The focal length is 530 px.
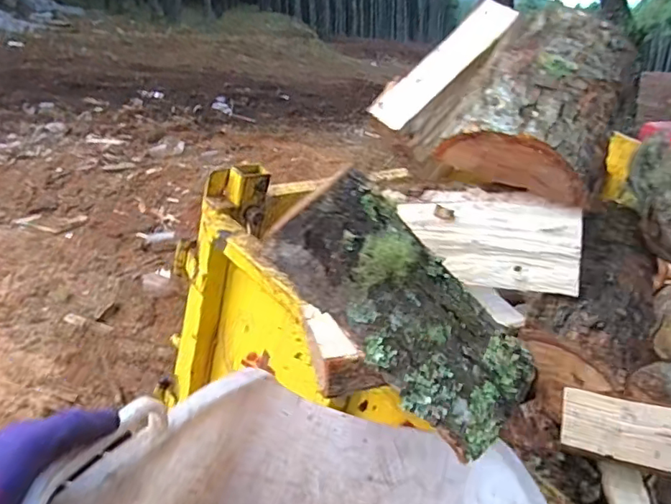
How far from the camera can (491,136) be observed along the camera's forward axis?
1.482 feet

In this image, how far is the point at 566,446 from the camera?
896mm

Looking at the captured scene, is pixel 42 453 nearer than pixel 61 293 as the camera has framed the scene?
Yes

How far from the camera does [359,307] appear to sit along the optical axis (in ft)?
1.238

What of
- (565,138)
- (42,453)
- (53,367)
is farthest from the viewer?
(53,367)

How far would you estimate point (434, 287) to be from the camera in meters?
0.412

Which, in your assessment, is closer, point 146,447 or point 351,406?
point 146,447

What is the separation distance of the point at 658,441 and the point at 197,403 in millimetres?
773

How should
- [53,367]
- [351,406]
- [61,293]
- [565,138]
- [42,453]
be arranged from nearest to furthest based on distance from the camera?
1. [42,453]
2. [565,138]
3. [351,406]
4. [53,367]
5. [61,293]

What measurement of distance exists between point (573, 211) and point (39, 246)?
2.514 meters

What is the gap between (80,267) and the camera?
241.7 cm

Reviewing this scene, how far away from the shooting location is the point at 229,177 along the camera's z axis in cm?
92.1

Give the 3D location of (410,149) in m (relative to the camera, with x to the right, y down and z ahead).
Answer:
(0.089, -0.122, 0.621)

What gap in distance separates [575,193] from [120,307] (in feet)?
6.864

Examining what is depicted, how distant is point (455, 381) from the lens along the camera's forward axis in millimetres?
392

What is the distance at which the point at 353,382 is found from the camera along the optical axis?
0.515 m

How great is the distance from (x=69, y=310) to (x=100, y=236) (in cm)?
54.6

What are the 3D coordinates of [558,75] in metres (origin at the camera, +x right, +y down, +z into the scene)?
(0.204, -0.161, 0.470)

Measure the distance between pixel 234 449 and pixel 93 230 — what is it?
2432mm

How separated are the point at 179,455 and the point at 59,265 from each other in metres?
2.195

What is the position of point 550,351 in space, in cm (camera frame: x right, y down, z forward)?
(21.1, 9.7, 51.7)

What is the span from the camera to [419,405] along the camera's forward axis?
0.381m

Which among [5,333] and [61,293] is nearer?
[5,333]
